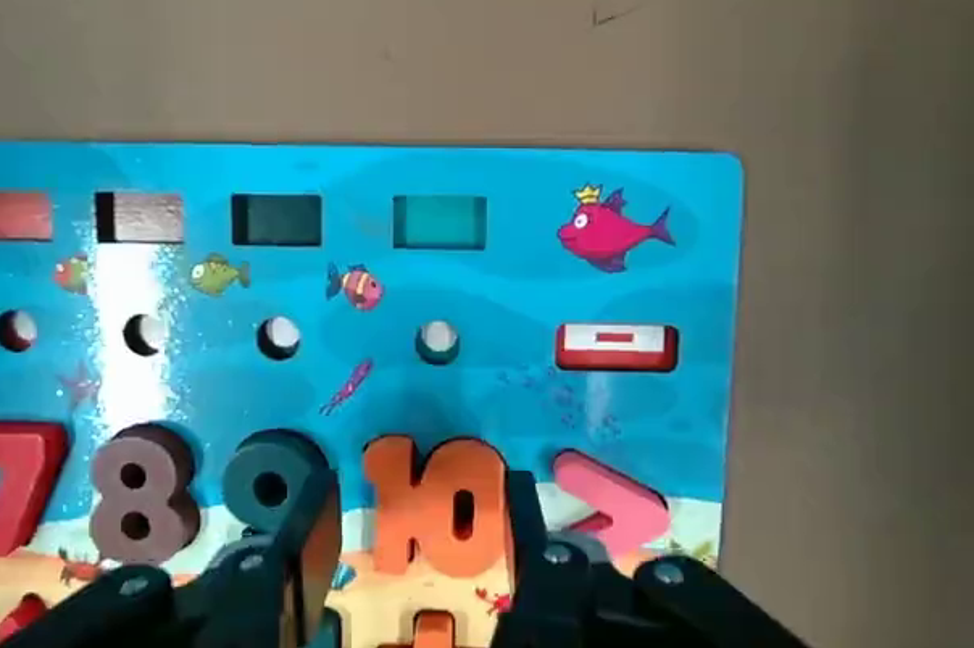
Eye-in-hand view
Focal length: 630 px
**Which way should a wrist camera swing, left or right, to re-center its view from the red block located at (26, 450) to the printed magenta fish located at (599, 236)?**
right

**Reading across the image the way English is read, which one comes earlier, the red block located at (26, 450) or the printed magenta fish?**
the red block

**To push the toy board located at (241, 318) off the nearer of the photo's left and right edges, which side of it do I poke, left or right?**
right

